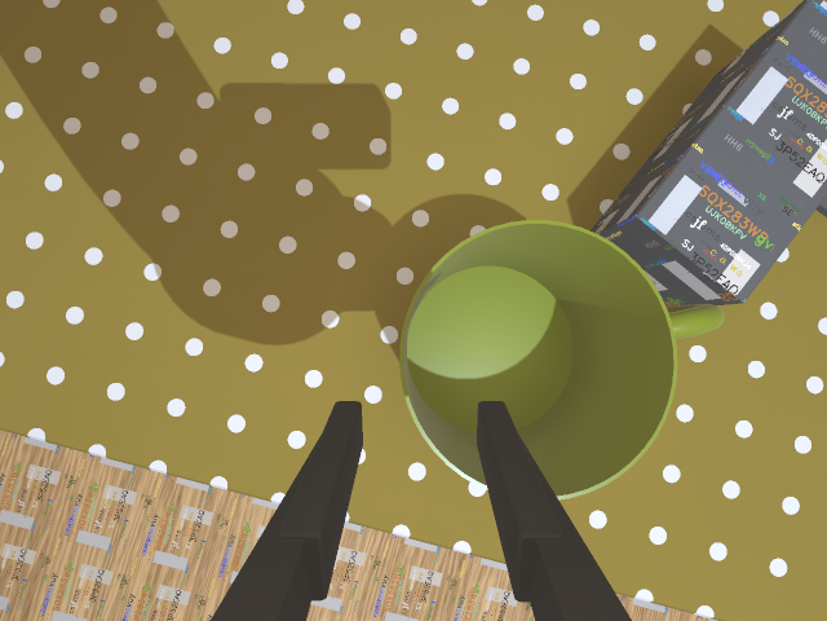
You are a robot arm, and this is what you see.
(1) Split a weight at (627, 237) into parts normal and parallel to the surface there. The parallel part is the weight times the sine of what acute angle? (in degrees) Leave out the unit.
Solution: 90
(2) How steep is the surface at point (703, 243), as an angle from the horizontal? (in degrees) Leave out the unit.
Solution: 0
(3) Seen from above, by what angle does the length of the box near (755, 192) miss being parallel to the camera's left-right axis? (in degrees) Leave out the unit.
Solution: 51
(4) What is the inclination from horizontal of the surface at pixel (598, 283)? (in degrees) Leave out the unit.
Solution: 90
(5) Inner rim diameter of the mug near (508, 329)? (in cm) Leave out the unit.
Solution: 8.9
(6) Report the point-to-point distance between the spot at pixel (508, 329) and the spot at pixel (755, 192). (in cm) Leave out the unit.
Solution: 11.6
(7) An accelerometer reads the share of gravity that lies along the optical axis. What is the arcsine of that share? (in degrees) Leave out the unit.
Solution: 87
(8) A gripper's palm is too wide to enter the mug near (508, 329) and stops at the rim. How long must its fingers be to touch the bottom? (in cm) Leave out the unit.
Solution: 7.7
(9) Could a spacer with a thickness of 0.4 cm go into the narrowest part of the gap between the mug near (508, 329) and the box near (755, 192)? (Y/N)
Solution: Y
